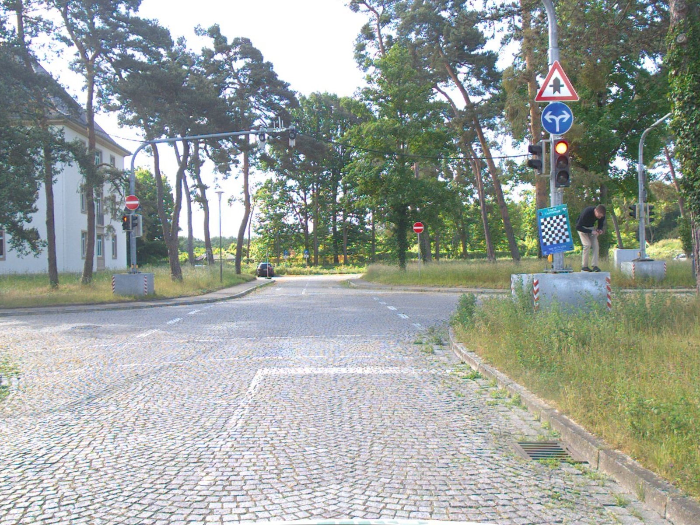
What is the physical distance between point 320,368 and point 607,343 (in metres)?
3.82

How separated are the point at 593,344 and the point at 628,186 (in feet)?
124

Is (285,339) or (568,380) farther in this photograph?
(285,339)

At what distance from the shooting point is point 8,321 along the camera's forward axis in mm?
20318

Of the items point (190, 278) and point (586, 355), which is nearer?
point (586, 355)

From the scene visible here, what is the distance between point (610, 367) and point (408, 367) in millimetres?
3512

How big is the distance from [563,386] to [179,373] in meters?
5.17

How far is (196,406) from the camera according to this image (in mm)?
7469

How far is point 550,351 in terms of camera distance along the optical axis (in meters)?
9.04

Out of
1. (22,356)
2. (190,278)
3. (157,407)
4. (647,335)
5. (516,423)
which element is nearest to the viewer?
(516,423)

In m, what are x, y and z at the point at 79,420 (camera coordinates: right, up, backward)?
(-2.77, -1.54, -7.19)

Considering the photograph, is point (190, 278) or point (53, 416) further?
point (190, 278)

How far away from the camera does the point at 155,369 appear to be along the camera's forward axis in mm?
10528

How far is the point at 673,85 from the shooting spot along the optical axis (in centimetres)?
1451

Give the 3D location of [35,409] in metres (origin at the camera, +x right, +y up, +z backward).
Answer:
(-3.61, -1.61, -8.04)

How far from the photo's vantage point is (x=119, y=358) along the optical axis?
11998 millimetres

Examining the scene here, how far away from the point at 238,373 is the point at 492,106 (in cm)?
3504

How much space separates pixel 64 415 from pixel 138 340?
7.10 meters

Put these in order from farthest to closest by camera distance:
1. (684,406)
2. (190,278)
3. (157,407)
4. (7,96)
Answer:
(190,278), (7,96), (157,407), (684,406)

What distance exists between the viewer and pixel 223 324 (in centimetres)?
1734

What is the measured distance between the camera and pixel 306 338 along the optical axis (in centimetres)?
1393

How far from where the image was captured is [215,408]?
24.3ft

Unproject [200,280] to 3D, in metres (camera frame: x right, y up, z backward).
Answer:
(-7.77, -0.89, -36.63)
